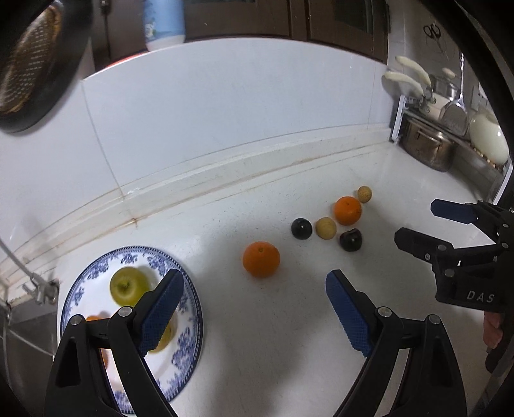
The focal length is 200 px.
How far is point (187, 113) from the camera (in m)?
0.248
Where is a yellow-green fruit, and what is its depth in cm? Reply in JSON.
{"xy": [325, 226], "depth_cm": 23.7}
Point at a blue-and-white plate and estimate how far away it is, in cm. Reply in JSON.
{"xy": [172, 367], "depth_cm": 13.5}
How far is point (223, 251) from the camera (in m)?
0.246
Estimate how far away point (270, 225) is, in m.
0.273
